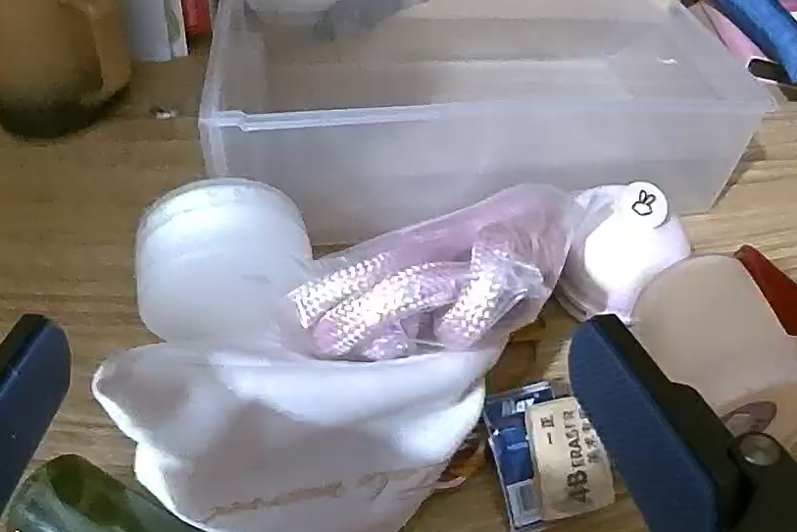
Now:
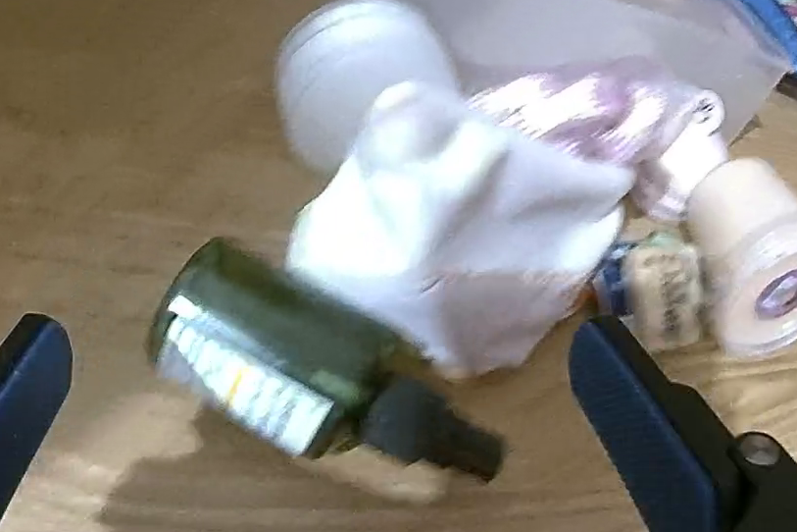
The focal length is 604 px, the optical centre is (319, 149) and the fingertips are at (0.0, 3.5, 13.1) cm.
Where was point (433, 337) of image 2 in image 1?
out of view
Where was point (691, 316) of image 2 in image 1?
[603, 477]
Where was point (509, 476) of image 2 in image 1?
out of view
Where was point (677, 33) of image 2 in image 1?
[605, 114]
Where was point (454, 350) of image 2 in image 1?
out of view
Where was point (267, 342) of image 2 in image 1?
out of view
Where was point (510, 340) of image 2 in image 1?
out of view
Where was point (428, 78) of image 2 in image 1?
[270, 263]
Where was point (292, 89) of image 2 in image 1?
[141, 290]
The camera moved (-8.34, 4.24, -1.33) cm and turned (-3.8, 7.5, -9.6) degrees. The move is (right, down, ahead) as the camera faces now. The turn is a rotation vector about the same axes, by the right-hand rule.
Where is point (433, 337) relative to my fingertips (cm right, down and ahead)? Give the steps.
In image 1: out of view, so can't triangulate
Depth by eye ≈ 15.3 cm
Right of the camera ≈ 3.0 cm
Down from the camera ≈ 5.0 cm
From the fingertips = (right, down, depth) - fingertips = (3.0, 5.0, 15.3) - (0.0, 3.5, 13.1) = (3.0, 1.5, 2.2) cm
If I closed now, would that point be between the fingertips? no
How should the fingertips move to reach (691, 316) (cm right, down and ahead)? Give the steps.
In image 1: (603, 477)
Lens distortion: too large to triangulate
Depth by eye ≈ 18.3 cm
Right of the camera ≈ 13.5 cm
Down from the camera ≈ 6.0 cm
From the fingertips = (right, down, depth) - fingertips = (13.5, 6.0, 18.3) - (0.0, 3.5, 13.1) = (13.5, 2.5, 5.2) cm
If I closed now, would that point be between the fingertips? no
